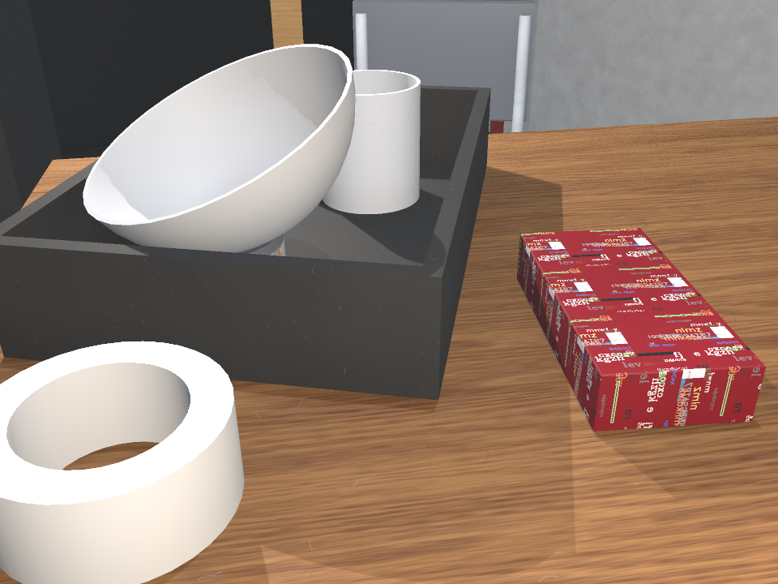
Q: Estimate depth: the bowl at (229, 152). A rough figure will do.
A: Close to 562 mm.
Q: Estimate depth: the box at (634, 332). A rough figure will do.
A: Close to 418 mm.
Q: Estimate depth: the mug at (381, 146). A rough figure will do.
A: Close to 619 mm.
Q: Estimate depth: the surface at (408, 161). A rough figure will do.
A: Close to 640 mm.
